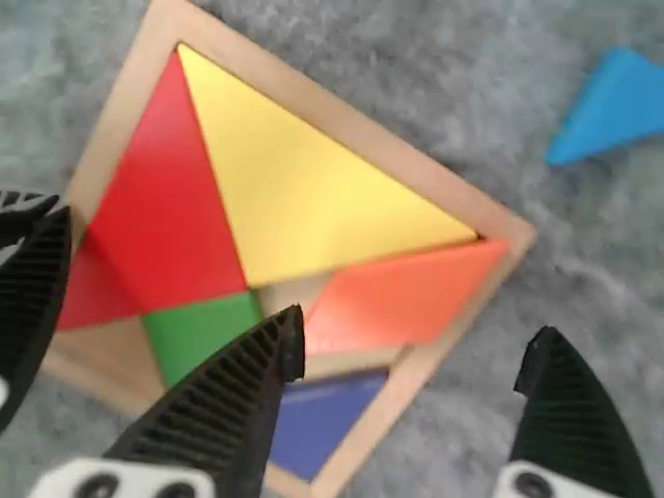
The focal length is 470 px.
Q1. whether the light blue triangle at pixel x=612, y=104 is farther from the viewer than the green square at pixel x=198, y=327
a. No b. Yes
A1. a. No

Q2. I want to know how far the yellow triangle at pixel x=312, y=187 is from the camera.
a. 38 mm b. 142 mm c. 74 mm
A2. b. 142 mm

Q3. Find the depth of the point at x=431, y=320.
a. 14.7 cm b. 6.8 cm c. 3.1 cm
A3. a. 14.7 cm

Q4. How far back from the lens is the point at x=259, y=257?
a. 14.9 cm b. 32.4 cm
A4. a. 14.9 cm

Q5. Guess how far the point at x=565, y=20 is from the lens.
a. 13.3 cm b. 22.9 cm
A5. a. 13.3 cm

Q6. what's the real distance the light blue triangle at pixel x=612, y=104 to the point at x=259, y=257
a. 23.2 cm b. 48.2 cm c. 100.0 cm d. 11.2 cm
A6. d. 11.2 cm

